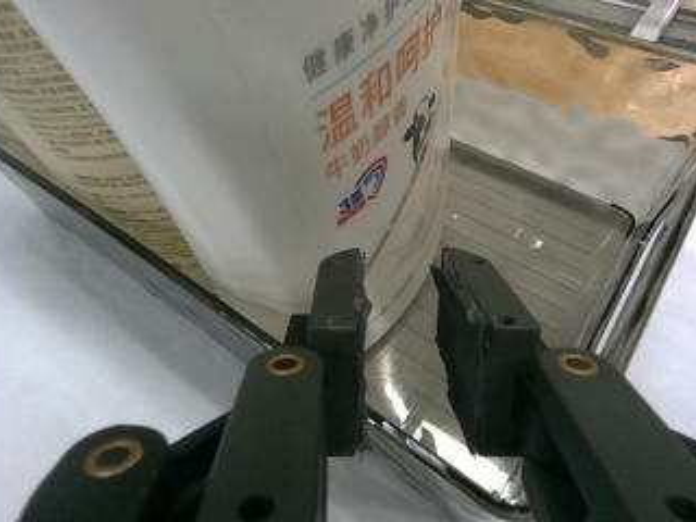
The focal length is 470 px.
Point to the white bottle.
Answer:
(259, 131)

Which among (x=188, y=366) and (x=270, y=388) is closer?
(x=270, y=388)

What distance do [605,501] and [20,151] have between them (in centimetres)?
16.9

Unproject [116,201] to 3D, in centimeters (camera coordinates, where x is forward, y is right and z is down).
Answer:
(14.3, -6.9, -1.8)

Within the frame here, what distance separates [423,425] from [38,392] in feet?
0.513

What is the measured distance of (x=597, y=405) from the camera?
6.0 cm

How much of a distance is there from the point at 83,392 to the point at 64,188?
0.304 feet

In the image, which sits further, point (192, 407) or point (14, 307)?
point (14, 307)

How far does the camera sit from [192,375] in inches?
7.55

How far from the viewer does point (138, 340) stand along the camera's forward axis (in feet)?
0.666

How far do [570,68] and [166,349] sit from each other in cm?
19.6

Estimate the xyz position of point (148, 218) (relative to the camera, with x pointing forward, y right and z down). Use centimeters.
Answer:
(14.7, -6.1, -1.3)

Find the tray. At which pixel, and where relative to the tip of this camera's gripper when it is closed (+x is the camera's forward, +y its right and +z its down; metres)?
(651, 262), offset (0.006, 0.066, -0.006)

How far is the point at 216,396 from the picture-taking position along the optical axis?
0.186 metres

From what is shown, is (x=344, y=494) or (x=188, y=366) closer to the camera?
(x=344, y=494)

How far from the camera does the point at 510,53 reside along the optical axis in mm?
187

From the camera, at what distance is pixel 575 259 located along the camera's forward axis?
198 mm

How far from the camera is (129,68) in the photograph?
71 mm

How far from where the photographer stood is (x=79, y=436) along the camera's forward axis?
0.604ft
